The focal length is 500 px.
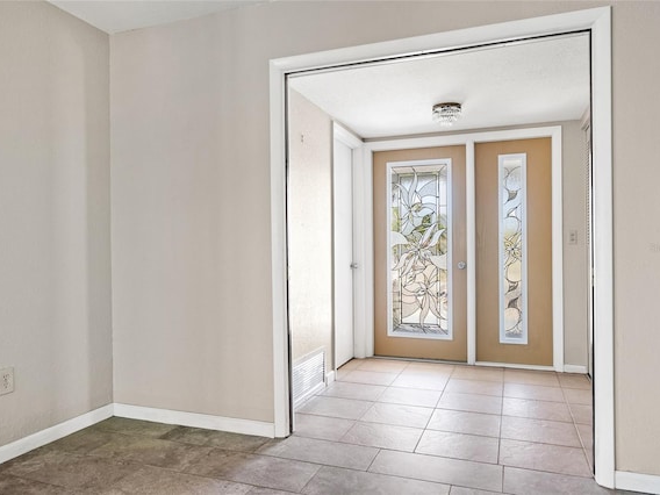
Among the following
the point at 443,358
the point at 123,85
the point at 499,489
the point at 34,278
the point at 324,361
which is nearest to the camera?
the point at 499,489

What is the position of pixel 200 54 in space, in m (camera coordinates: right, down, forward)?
(-0.78, -1.16, 3.01)

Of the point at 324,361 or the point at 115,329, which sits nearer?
the point at 115,329

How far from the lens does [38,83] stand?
2746 mm

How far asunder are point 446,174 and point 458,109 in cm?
88

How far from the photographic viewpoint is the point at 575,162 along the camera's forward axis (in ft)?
14.2

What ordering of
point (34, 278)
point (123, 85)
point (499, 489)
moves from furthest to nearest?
point (123, 85)
point (34, 278)
point (499, 489)

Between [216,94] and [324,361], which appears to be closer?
[216,94]

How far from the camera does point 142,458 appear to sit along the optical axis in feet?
8.44

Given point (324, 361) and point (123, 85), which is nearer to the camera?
point (123, 85)

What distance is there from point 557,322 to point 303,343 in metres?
2.27

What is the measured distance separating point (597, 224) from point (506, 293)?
2.35 m

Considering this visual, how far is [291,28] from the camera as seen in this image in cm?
278

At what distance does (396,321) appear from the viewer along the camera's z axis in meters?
4.83

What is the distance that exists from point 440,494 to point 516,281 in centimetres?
273

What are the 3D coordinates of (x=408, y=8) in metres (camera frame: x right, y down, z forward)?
(0.40, -1.21, 2.56)

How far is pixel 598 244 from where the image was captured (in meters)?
2.30

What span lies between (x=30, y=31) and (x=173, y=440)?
2.37 meters

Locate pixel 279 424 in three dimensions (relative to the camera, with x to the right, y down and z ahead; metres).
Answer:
(-0.29, 1.00, 2.84)

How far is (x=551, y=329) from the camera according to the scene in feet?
14.5

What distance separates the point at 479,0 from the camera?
245cm

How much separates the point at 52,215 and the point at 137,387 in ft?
3.87

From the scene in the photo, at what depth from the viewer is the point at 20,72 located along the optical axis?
2632 mm
